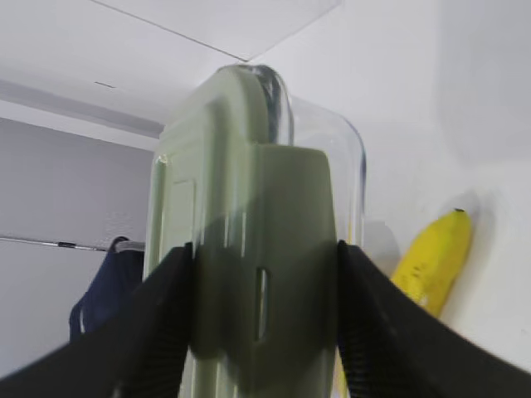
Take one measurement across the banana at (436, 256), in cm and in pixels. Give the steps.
Actual size ~ 3.8 cm
Opposite edges: (411, 244), (460, 269)
Size in pixels = sqrt((460 - 411)**2 + (269 - 244)**2) = 55 px
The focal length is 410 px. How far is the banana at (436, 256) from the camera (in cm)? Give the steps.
Distance from the camera = focal length * actual size / size in pixels = 410 * 3.8 / 55 = 28.3 cm
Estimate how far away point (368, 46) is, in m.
0.44
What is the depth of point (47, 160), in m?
1.26
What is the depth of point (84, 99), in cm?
113.2
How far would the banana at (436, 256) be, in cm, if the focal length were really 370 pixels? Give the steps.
Distance from the camera = focal length * actual size / size in pixels = 370 * 3.8 / 55 = 25.6 cm
